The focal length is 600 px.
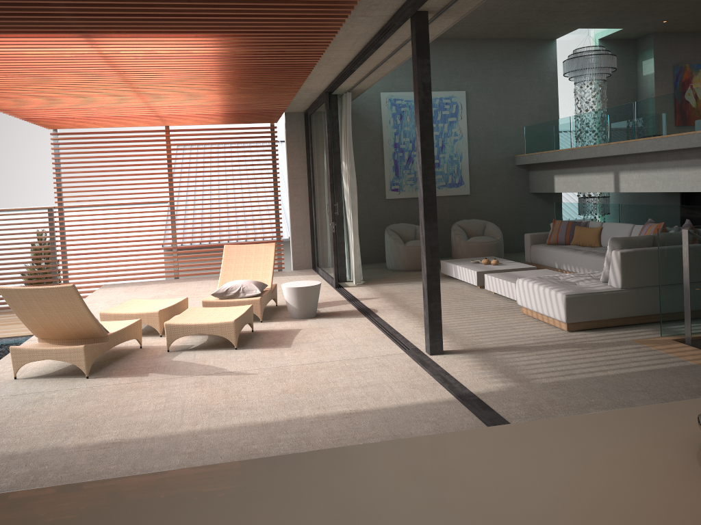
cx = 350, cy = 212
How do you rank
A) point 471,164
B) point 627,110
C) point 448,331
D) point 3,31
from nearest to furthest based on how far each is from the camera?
point 3,31, point 448,331, point 627,110, point 471,164

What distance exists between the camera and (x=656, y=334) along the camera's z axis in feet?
18.2

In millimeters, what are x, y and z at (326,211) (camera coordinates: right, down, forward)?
(-385, -4, 9586)

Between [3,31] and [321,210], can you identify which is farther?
[321,210]

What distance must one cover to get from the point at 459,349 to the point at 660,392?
170 centimetres

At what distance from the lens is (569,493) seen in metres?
1.12

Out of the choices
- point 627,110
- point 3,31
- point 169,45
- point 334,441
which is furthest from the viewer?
point 627,110

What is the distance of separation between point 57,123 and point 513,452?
10.0m

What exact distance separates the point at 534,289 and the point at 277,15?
3.79 m

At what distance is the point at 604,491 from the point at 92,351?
492 cm

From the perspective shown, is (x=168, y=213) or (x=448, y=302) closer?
(x=448, y=302)

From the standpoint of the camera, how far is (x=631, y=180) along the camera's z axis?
919cm

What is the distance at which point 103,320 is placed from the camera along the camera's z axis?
657cm

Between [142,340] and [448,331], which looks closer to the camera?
[448,331]

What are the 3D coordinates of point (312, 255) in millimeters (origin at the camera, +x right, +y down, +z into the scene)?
(-720, 826, 11464)

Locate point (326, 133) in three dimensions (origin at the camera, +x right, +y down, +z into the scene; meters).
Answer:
(-0.35, -1.16, 8.97)

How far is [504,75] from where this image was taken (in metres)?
12.1

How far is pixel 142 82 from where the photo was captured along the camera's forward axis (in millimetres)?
6697

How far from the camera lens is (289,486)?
119 centimetres

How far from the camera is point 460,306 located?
7229 millimetres

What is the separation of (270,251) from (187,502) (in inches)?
269

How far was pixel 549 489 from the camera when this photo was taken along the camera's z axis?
1135 millimetres

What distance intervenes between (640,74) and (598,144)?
14.0 ft
